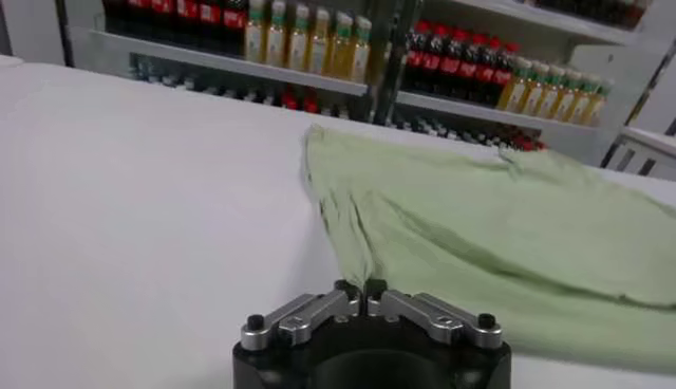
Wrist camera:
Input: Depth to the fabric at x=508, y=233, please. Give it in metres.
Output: 0.343 m
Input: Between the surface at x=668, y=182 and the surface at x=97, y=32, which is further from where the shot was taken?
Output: the surface at x=97, y=32
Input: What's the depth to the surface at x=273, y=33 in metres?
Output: 1.137 m
